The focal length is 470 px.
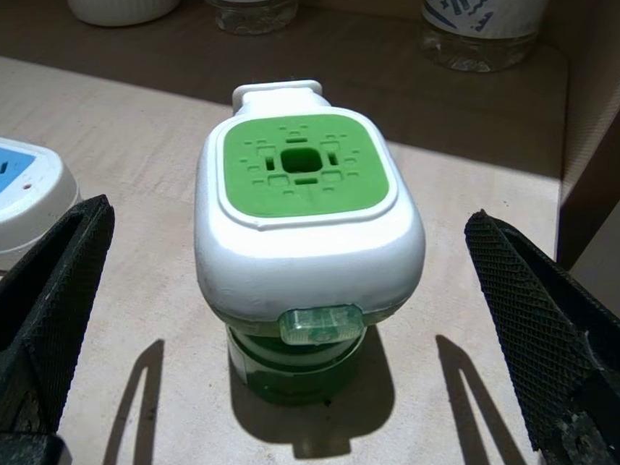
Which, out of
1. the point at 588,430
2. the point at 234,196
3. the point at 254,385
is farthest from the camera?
the point at 254,385

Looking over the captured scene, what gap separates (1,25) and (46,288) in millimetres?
387

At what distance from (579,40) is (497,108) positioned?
80 millimetres

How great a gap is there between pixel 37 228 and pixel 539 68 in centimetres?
29.8

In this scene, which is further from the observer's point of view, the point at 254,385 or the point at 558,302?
the point at 254,385

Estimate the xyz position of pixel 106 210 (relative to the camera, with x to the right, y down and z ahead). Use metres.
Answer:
(-0.049, -0.005, 0.106)

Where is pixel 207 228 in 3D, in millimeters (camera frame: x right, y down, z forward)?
(-22, -1, 99)

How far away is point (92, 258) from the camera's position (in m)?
0.098

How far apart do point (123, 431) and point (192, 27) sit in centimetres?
30.1

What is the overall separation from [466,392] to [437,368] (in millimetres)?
12

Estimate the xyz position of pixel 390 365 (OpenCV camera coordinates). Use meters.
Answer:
(0.028, 0.047, 0.169)

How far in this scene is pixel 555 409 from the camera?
0.088m

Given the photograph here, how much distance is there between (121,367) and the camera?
16.4cm

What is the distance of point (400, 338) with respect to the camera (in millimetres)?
178

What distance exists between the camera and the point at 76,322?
88 millimetres

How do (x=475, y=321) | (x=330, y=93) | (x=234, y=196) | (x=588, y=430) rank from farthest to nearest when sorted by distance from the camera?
(x=330, y=93) > (x=475, y=321) > (x=234, y=196) > (x=588, y=430)

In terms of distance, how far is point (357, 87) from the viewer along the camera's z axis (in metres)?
0.289

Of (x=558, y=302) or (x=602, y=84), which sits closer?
(x=558, y=302)

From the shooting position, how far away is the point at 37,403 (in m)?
0.072

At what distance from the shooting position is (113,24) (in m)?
0.344

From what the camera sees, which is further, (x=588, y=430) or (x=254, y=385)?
(x=254, y=385)

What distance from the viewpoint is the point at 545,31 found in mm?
319
